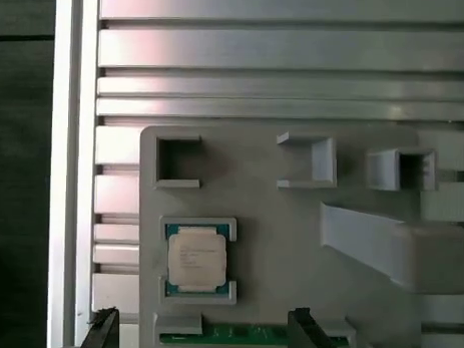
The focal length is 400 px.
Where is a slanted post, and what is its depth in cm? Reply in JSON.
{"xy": [391, 244], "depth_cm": 18.3}
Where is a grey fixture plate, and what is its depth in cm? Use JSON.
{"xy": [261, 221], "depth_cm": 31.0}
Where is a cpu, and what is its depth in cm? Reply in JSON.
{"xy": [195, 259], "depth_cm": 29.6}
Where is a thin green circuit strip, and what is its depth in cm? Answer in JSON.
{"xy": [251, 332], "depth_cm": 29.6}
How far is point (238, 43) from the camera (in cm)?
32.1
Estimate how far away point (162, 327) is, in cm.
28.8
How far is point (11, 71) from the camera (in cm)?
120.5
